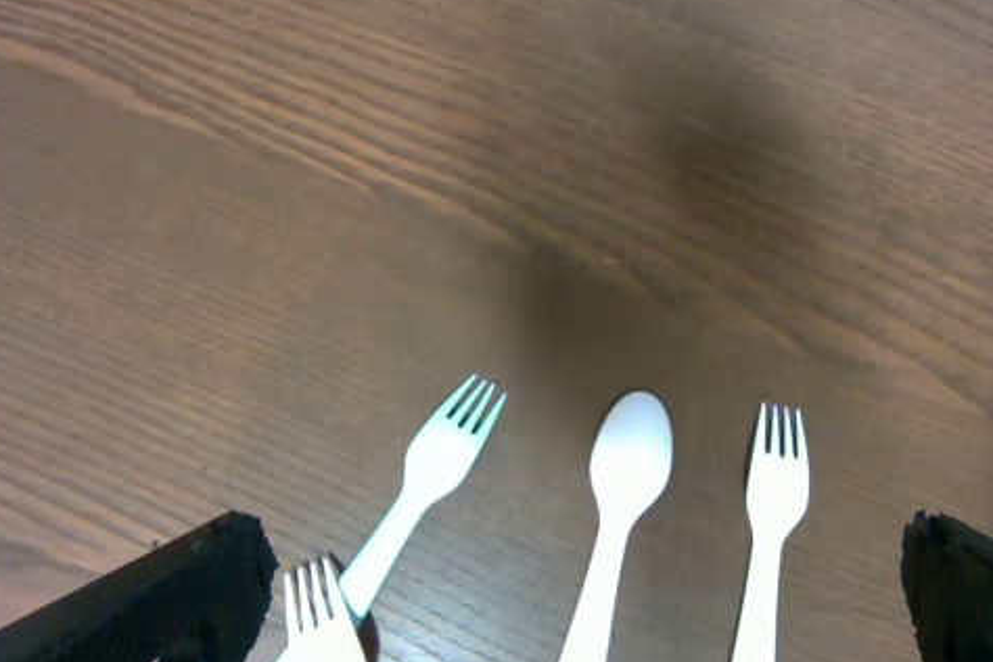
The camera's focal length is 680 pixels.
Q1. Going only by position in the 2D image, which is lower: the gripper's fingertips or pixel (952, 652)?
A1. Pixel (952, 652)

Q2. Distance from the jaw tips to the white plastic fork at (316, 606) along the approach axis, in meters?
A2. Approx. 0.117 m

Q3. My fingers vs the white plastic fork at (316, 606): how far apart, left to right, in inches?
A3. Left by 4.1 in

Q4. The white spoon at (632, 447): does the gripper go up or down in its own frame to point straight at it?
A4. Down

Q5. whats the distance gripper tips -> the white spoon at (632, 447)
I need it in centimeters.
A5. Approx. 19.2 cm

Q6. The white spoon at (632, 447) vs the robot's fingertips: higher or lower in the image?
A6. Higher

